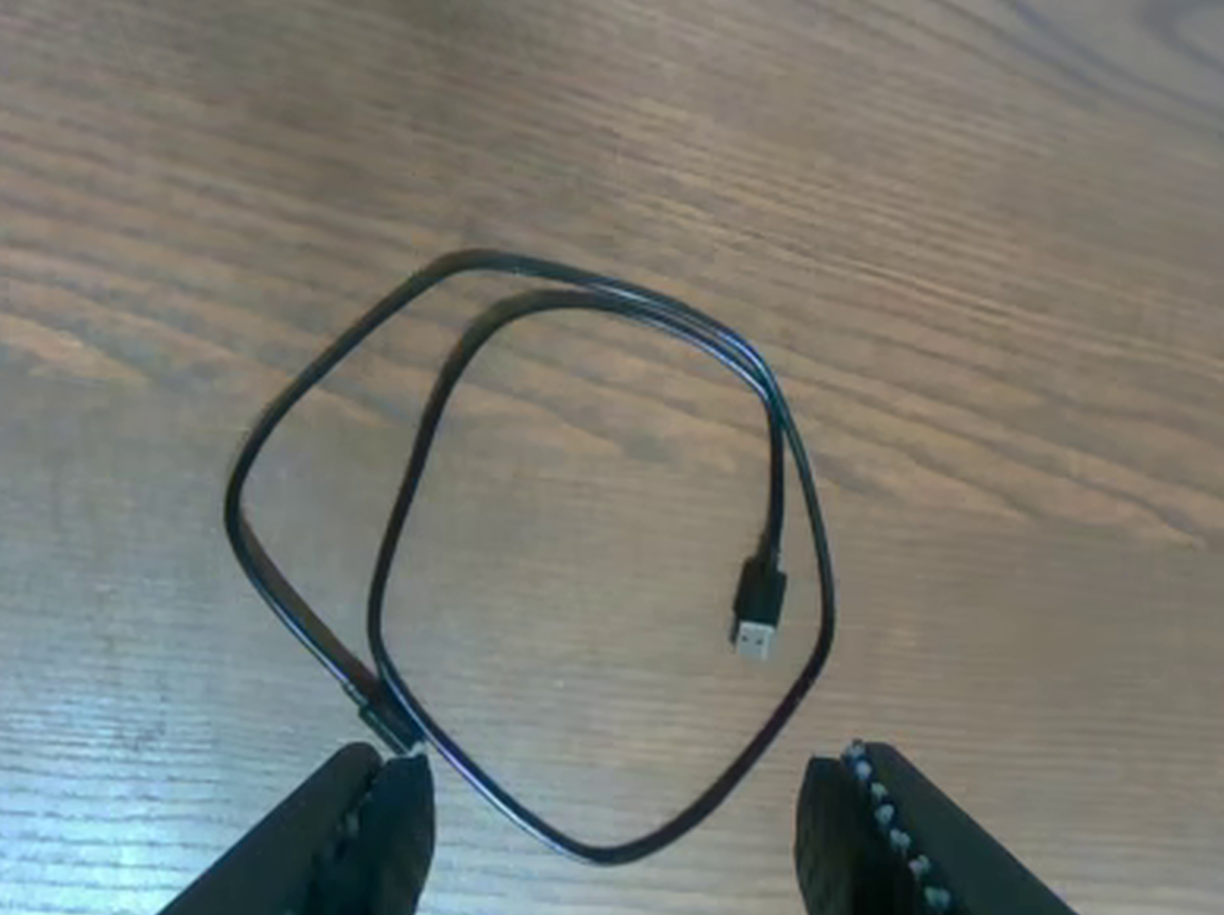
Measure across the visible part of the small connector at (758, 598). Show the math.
Physical size ≈ 3.7 cm
Edges: (746, 656), (767, 561)
Size in pixels = √((767 - 746)² + (656 - 561)²) = 97 px
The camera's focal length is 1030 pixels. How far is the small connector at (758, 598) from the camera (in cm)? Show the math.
Distance from the camera = focal length × physical size / size in pixels = 1030 × 3.7 / 97 = 39.3 cm
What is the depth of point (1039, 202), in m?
0.449
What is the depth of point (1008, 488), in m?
0.433
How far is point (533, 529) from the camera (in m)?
0.362
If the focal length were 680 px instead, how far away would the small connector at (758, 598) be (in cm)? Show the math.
Distance from the camera = focal length × physical size / size in pixels = 680 × 3.7 / 97 = 25.9 cm
